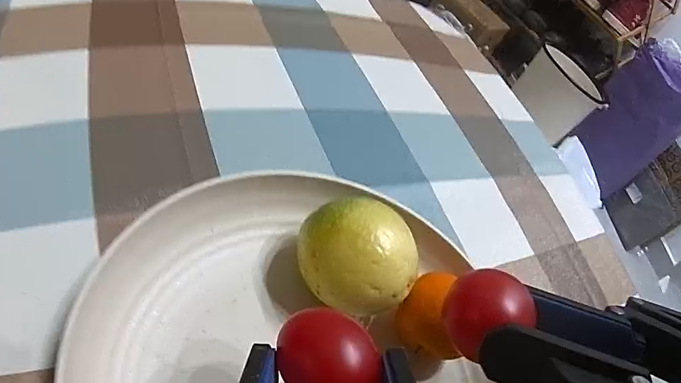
To end up at the plate located at (199, 279), should the green-yellow fruit located at (358, 257) be nudged left or right? -> left
Does the green-yellow fruit located at (358, 257) measure under 3 inches across? Answer yes or no. -> yes
